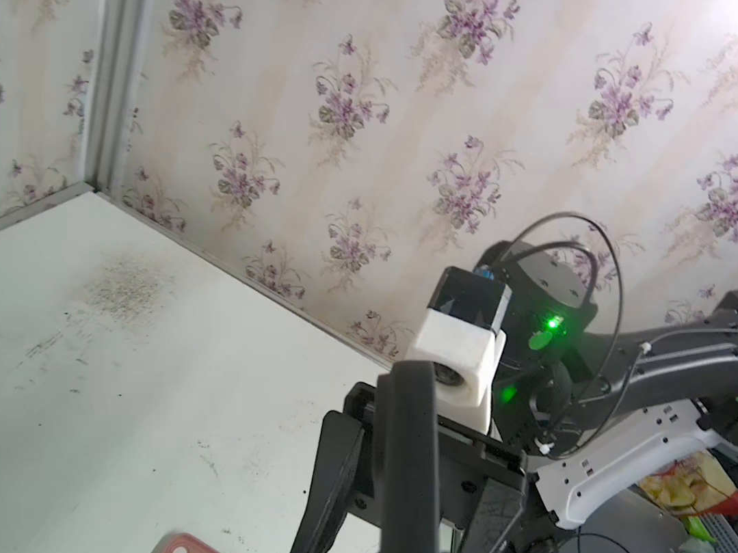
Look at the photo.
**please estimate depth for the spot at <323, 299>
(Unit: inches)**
34.3

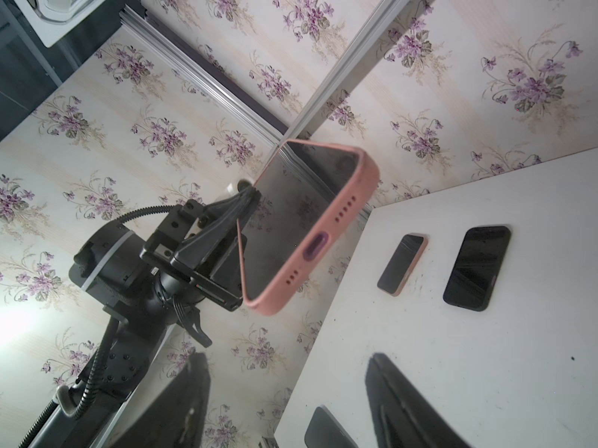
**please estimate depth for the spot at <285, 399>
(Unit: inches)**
29.7

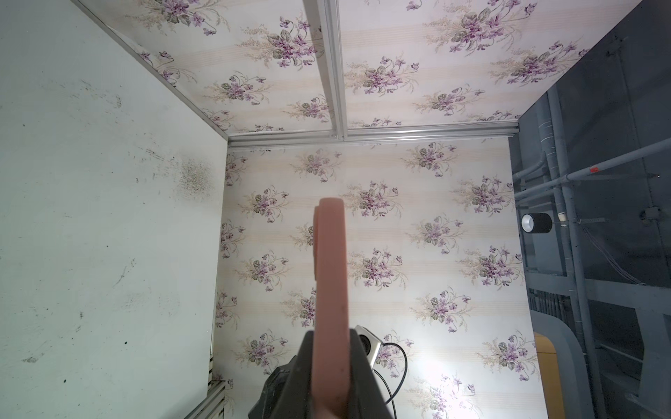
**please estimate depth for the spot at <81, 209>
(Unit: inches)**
14.1

